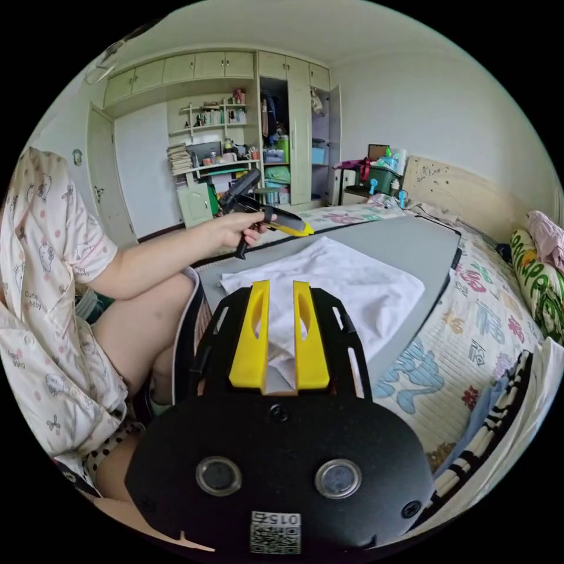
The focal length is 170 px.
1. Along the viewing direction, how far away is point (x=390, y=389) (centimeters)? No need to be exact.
about 19 cm
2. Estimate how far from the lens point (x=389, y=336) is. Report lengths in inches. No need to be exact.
about 10 in
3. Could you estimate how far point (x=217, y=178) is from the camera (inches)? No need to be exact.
about 83 in
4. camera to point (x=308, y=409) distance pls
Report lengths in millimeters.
about 45 mm
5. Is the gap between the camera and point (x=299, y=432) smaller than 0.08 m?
yes
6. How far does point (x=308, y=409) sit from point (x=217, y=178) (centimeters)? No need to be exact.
about 283 cm
